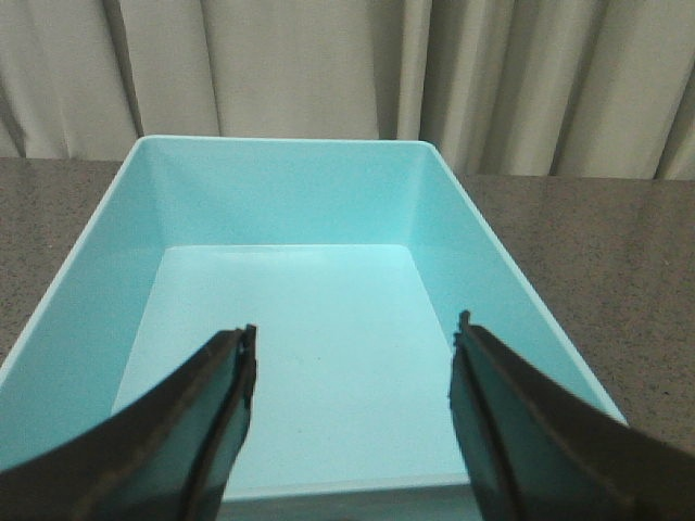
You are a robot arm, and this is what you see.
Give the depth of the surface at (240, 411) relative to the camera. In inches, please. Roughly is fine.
Around 4 in.

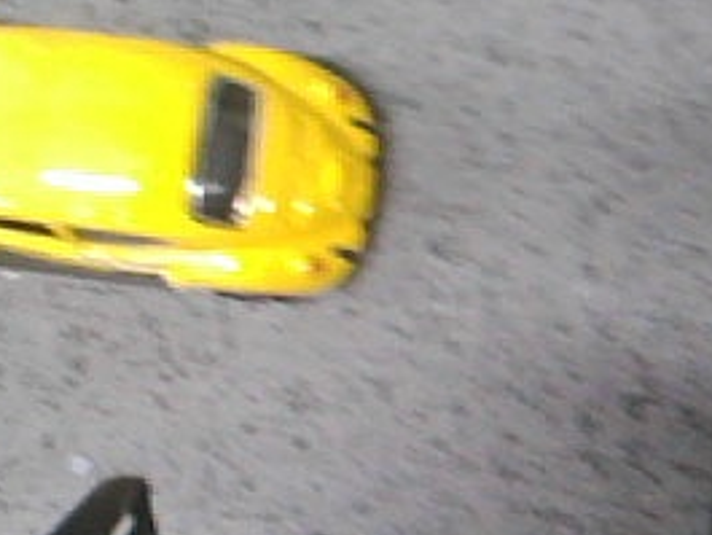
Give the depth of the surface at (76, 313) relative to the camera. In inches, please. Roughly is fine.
Around 11 in.

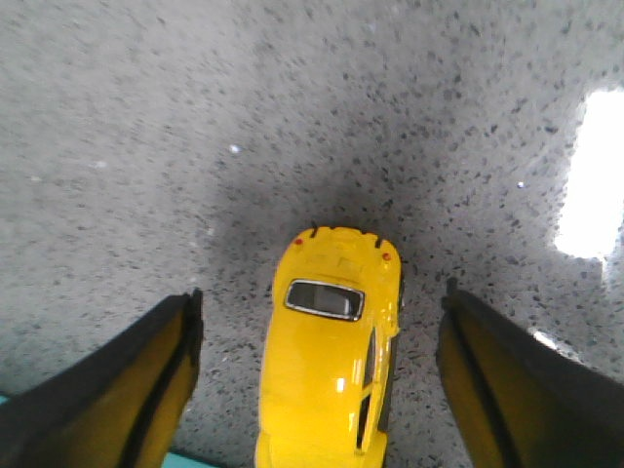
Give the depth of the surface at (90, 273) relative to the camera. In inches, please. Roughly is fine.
Around 9 in.

